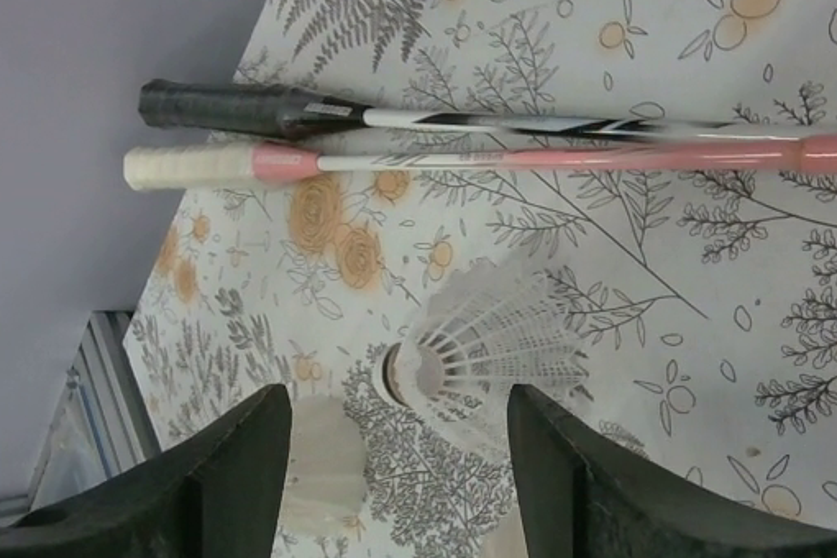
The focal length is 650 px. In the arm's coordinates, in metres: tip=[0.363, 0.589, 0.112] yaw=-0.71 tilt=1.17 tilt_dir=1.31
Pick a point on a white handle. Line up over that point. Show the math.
White handle: pixel (219, 166)
Spot straight below the gripper: (590, 393)
Error right in the image ≈ -0.193 m
Error up in the image ≈ 0.119 m
Image right, in the arm's axes = (cos(yaw), sin(yaw)) = (cos(-0.71), sin(-0.71)) = (0.758, -0.652)
Image up, in the arm's axes = (-sin(yaw), cos(yaw)) = (0.652, 0.758)
Move = error right * image right + error up * image up = -0.193 * (0.758, -0.652) + 0.119 * (0.652, 0.758) = (-0.069, 0.216) m
Target = tip + move = (0.363, 0.589) + (-0.069, 0.216) = (0.294, 0.805) m
Length of the move = sqrt((-0.069)^2 + 0.216^2) = 0.227 m
Lined up before the move (within 0.02 m)? 0.227 >= 0.02, so no
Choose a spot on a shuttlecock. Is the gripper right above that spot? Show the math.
Shuttlecock: pixel (324, 494)
Spot straight below the gripper: (590, 393)
Error right in the image ≈ -0.118 m
Error up in the image ≈ -0.044 m
Image right, in the arm's axes = (cos(yaw), sin(yaw)) = (cos(-0.71), sin(-0.71)) = (0.758, -0.652)
Image up, in the arm's axes = (-sin(yaw), cos(yaw)) = (0.652, 0.758)
Move = error right * image right + error up * image up = -0.118 * (0.758, -0.652) + (-0.044) * (0.652, 0.758) = (-0.118, 0.044) m
Target = tip + move = (0.363, 0.589) + (-0.118, 0.044) = (0.245, 0.633) m
Length of the move = sqrt((-0.118)^2 + 0.044^2) = 0.126 m
Lined up (within 0.02 m)? 0.126 >= 0.02, so no
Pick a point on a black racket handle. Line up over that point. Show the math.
Black racket handle: pixel (266, 112)
Spot straight below the gripper: (590, 393)
Error right in the image ≈ -0.146 m
Error up in the image ≈ 0.133 m
Image right, in the arm's axes = (cos(yaw), sin(yaw)) = (cos(-0.71), sin(-0.71)) = (0.758, -0.652)
Image up, in the arm's axes = (-sin(yaw), cos(yaw)) = (0.652, 0.758)
Move = error right * image right + error up * image up = -0.146 * (0.758, -0.652) + 0.133 * (0.652, 0.758) = (-0.024, 0.196) m
Target = tip + move = (0.363, 0.589) + (-0.024, 0.196) = (0.339, 0.785) m
Length of the move = sqrt((-0.024)^2 + 0.196^2) = 0.197 m
Lined up before the move (within 0.02 m)? 0.197 >= 0.02, so no
